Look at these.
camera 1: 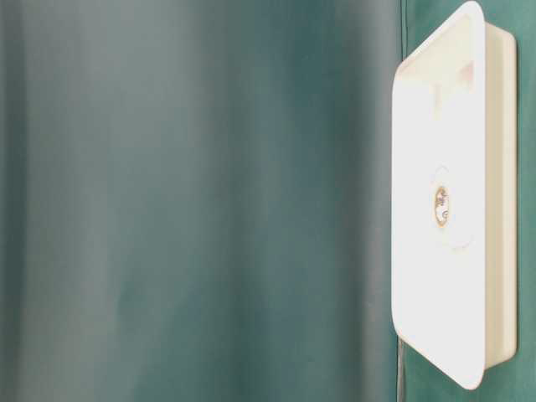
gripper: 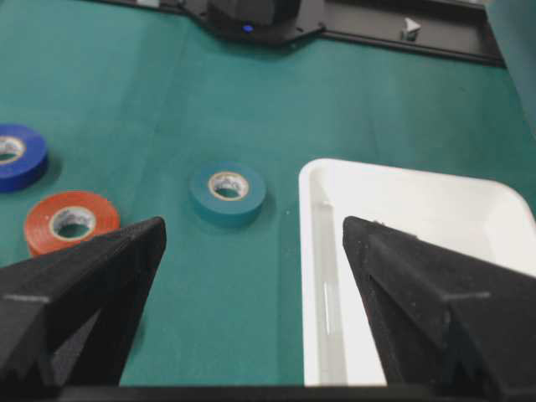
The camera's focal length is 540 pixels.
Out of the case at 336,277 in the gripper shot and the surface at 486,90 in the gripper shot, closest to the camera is the case at 336,277 in the gripper shot.
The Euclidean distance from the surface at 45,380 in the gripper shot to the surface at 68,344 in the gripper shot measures 3.1 centimetres.
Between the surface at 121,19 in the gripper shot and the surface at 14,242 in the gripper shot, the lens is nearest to the surface at 14,242 in the gripper shot.
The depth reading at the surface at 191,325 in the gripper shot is 41.1 centimetres.
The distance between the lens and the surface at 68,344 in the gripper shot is 12.1 centimetres.
